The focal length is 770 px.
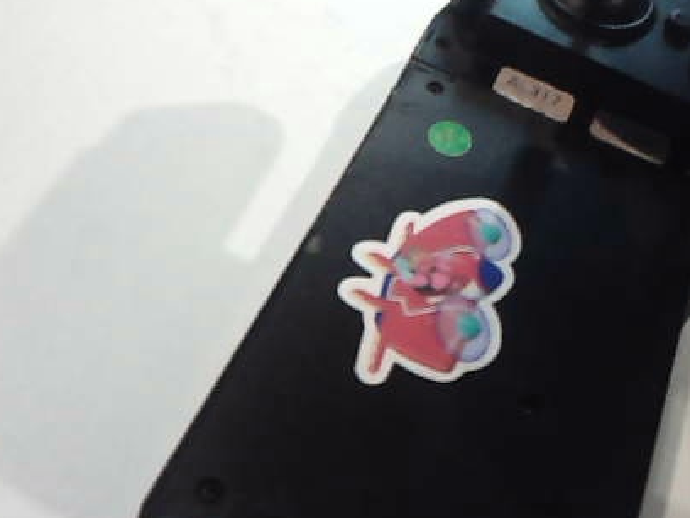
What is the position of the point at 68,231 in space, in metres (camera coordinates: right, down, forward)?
(-0.059, -0.006, 0.174)

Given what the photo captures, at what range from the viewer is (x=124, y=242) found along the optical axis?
6.91 inches

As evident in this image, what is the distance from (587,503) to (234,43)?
0.14 metres

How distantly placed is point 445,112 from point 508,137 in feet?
0.05

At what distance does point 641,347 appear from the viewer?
15.4 centimetres

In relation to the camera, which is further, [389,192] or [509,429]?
[389,192]

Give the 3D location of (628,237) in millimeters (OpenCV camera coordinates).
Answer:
(64, -5, 169)

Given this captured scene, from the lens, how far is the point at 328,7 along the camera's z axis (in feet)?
0.73

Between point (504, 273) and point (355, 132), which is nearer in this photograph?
point (504, 273)

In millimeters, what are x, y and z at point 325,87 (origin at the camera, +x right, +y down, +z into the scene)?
(-5, -46, 209)

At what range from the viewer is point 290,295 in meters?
0.15

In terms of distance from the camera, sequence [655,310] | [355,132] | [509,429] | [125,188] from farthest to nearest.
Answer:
[355,132] → [125,188] → [655,310] → [509,429]

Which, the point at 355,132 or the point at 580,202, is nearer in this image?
the point at 580,202

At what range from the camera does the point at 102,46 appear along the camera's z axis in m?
0.20

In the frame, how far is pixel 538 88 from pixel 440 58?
25 millimetres

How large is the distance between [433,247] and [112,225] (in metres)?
0.07

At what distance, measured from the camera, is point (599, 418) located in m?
0.14

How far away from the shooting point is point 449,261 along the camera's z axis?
6.22 inches

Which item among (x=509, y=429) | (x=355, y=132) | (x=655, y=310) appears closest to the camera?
(x=509, y=429)

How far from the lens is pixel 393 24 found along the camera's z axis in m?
0.23

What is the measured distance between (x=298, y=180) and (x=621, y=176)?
7.9 centimetres

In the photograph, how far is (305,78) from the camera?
0.684 feet
